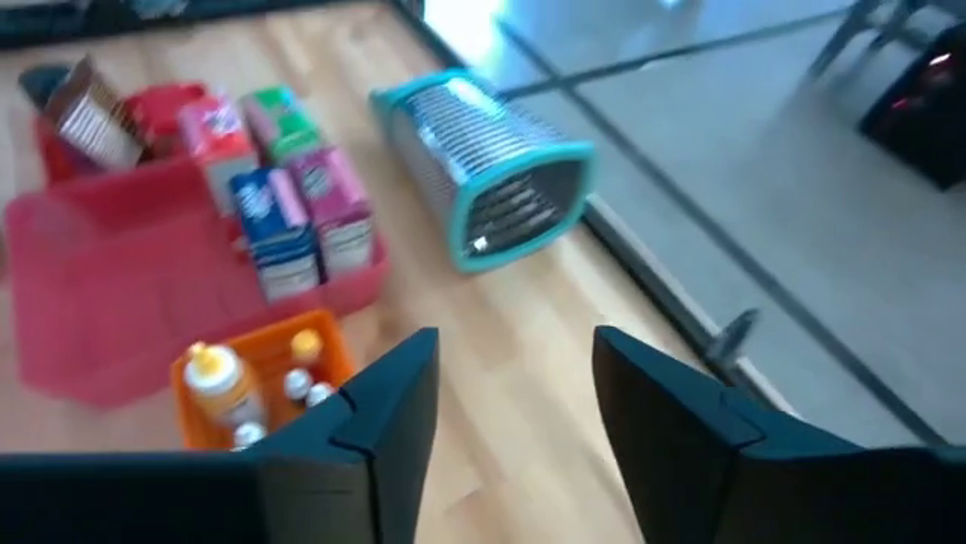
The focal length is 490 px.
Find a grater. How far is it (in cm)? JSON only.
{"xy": [498, 168], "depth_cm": 39.5}
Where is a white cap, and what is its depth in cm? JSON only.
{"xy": [296, 386], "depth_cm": 35.3}
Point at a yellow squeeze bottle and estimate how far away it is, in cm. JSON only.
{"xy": [219, 377], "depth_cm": 29.3}
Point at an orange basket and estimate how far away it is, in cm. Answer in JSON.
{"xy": [260, 346], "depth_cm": 36.3}
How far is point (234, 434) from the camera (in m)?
0.34
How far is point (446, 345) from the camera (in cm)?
43.4
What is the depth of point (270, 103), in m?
0.40
